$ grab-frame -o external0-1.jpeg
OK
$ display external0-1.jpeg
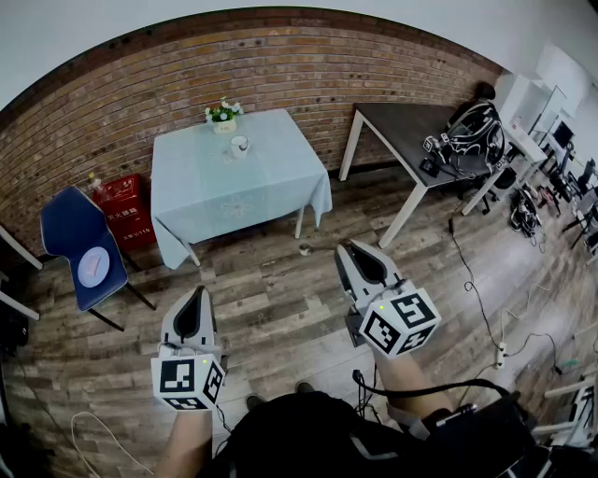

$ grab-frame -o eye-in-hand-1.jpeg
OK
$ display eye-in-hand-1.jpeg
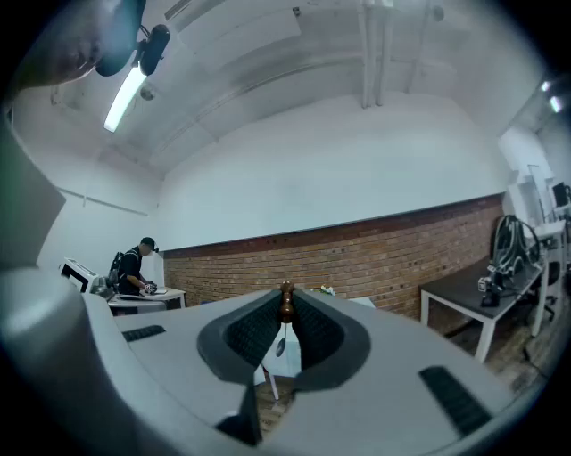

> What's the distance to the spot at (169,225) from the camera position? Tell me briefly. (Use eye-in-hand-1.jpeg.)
Around 6.1ft.
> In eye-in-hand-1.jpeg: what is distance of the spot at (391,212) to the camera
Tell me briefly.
Estimated at 3.0ft.
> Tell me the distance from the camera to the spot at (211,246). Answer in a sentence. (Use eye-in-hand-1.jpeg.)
It's 5.4ft away.
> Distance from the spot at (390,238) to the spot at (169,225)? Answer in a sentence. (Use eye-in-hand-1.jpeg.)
I'd say 9.8ft.
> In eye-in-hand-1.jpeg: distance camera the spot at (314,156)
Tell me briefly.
Approximately 4.0ft.
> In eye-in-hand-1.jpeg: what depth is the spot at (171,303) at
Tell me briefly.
5.0ft from the camera.
